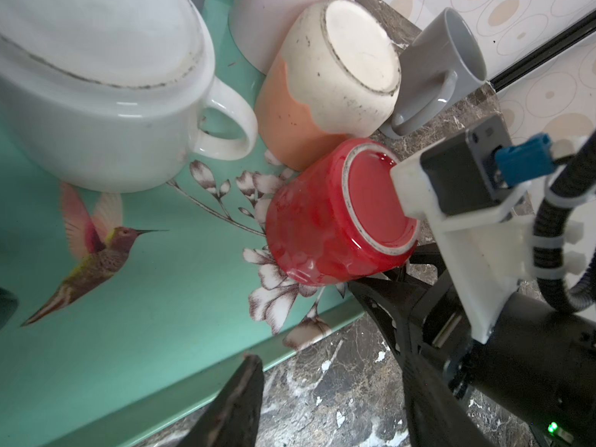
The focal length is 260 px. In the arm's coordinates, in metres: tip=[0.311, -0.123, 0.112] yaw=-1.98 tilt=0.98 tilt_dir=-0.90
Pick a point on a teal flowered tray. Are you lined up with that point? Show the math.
Teal flowered tray: pixel (134, 341)
Going straight down, the gripper lands at: (244, 352)
Gap right in the image ≈ -0.061 m
Gap up in the image ≈ 0.008 m
Image right, in the arm's axes = (cos(yaw), sin(yaw)) = (cos(-1.98), sin(-1.98)) = (-0.398, -0.917)
Image up, in the arm's axes = (-sin(yaw), cos(yaw)) = (0.917, -0.398)
Move = gap right * image right + gap up * image up = -0.061 * (-0.398, -0.917) + 0.008 * (0.917, -0.398) = (0.032, 0.053) m
Goal = tip + move = (0.311, -0.123) + (0.032, 0.053) = (0.343, -0.070) m
Distance to move = sqrt(0.032^2 + 0.053^2) = 0.062 m
Lined up (within 0.02 m)? 0.062 >= 0.02, so no
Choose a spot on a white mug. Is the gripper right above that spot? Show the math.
White mug: pixel (101, 113)
Going straight down, the gripper lands at: (244, 352)
Gap right in the image ≈ -0.086 m
Gap up in the image ≈ 0.082 m
Image right, in the arm's axes = (cos(yaw), sin(yaw)) = (cos(-1.98), sin(-1.98)) = (-0.398, -0.917)
Image up, in the arm's axes = (-sin(yaw), cos(yaw)) = (0.917, -0.398)
Move = gap right * image right + gap up * image up = -0.086 * (-0.398, -0.917) + 0.082 * (0.917, -0.398) = (0.109, 0.046) m
Goal = tip + move = (0.311, -0.123) + (0.109, 0.046) = (0.420, -0.077) m
Distance to move = sqrt(0.109^2 + 0.046^2) = 0.118 m
Lined up (within 0.02 m)? 0.118 >= 0.02, so no
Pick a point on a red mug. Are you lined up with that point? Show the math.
Red mug: pixel (340, 233)
Going straight down, the gripper lands at: (244, 352)
Gap right in the image ≈ 0.017 m
Gap up in the image ≈ 0.058 m
Image right, in the arm's axes = (cos(yaw), sin(yaw)) = (cos(-1.98), sin(-1.98)) = (-0.398, -0.917)
Image up, in the arm's axes = (-sin(yaw), cos(yaw)) = (0.917, -0.398)
Move = gap right * image right + gap up * image up = 0.017 * (-0.398, -0.917) + 0.058 * (0.917, -0.398) = (0.046, -0.039) m
Goal = tip + move = (0.311, -0.123) + (0.046, -0.039) = (0.357, -0.162) m
Distance to move = sqrt(0.046^2 + (-0.039)^2) = 0.060 m
Lined up (within 0.02 m)? 0.060 >= 0.02, so no
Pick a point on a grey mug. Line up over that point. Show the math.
Grey mug: pixel (442, 62)
Going straight down, the gripper lands at: (244, 352)
Gap right in the image ≈ 0.132 m
Gap up in the image ≈ 0.237 m
Image right, in the arm's axes = (cos(yaw), sin(yaw)) = (cos(-1.98), sin(-1.98)) = (-0.398, -0.917)
Image up, in the arm's axes = (-sin(yaw), cos(yaw)) = (0.917, -0.398)
Move = gap right * image right + gap up * image up = 0.132 * (-0.398, -0.917) + 0.237 * (0.917, -0.398) = (0.165, -0.215) m
Goal = tip + move = (0.311, -0.123) + (0.165, -0.215) = (0.476, -0.338) m
Distance to move = sqrt(0.165^2 + (-0.215)^2) = 0.271 m
Lined up already (within 0.02 m)? 0.271 >= 0.02, so no
